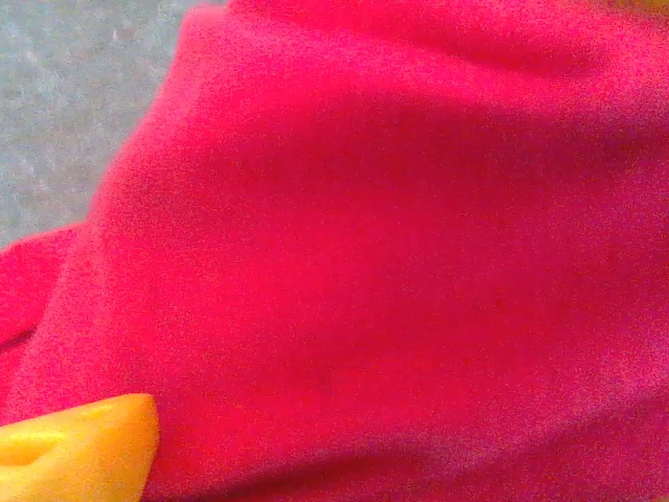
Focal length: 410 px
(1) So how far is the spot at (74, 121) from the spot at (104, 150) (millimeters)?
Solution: 29 mm
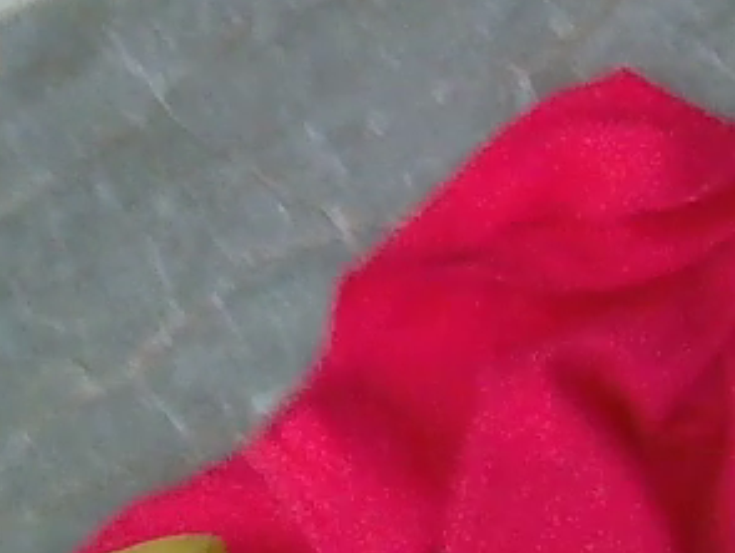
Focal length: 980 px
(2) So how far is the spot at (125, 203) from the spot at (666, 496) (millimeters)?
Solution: 195 mm
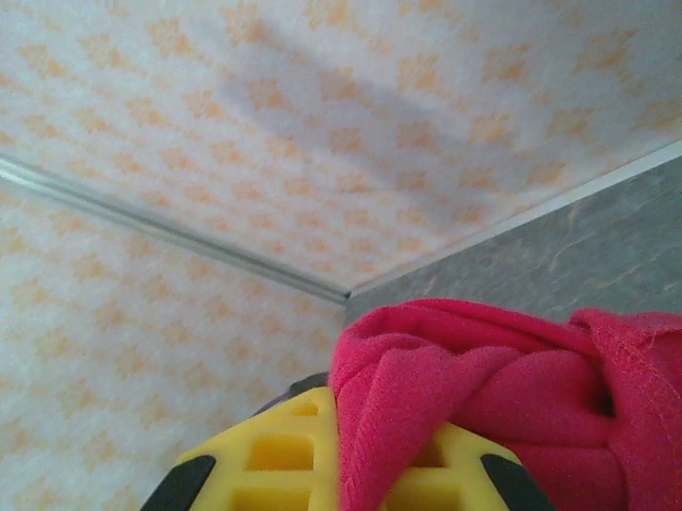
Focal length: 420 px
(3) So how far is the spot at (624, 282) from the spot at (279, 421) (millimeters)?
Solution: 522 mm
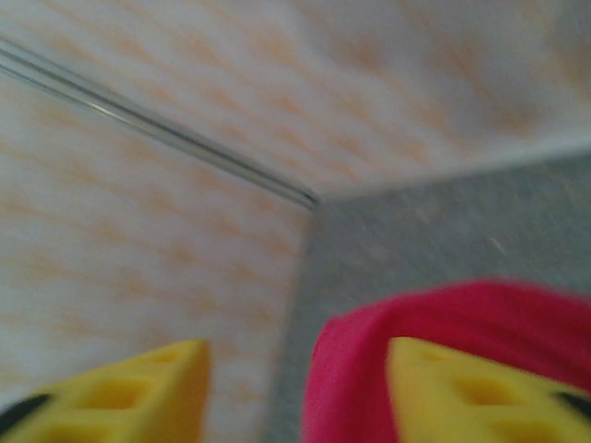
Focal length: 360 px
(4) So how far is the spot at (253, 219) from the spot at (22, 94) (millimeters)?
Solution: 401 mm
